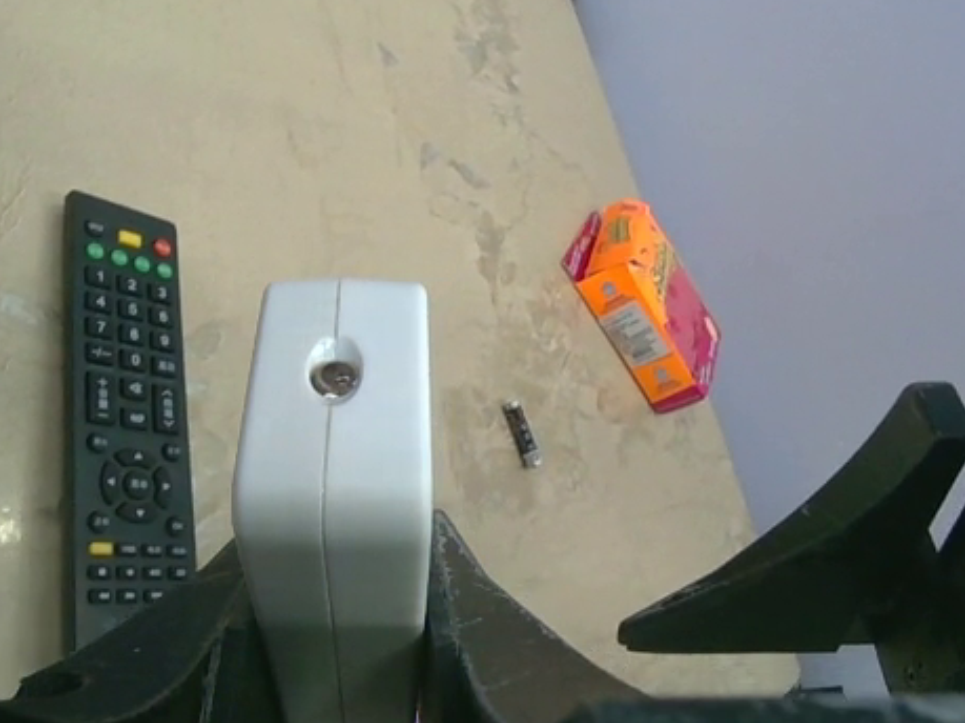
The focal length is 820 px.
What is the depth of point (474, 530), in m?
0.450
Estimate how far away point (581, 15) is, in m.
0.866
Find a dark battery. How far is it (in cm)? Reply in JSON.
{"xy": [522, 434], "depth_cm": 50.5}
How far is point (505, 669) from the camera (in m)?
0.078
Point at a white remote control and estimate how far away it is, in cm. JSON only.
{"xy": [331, 507], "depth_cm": 7.8}
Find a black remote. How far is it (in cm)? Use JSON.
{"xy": [129, 478], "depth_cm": 28.8}
